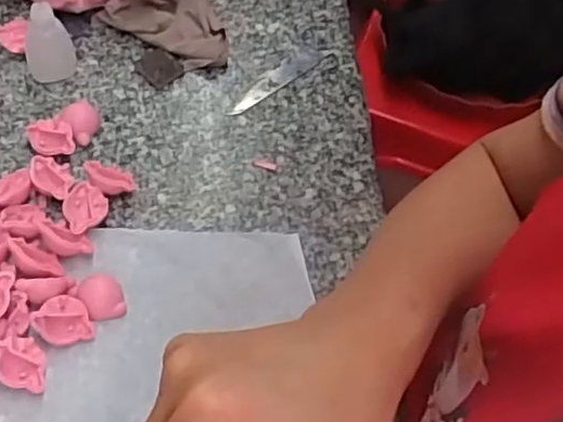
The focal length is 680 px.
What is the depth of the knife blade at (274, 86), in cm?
53.1
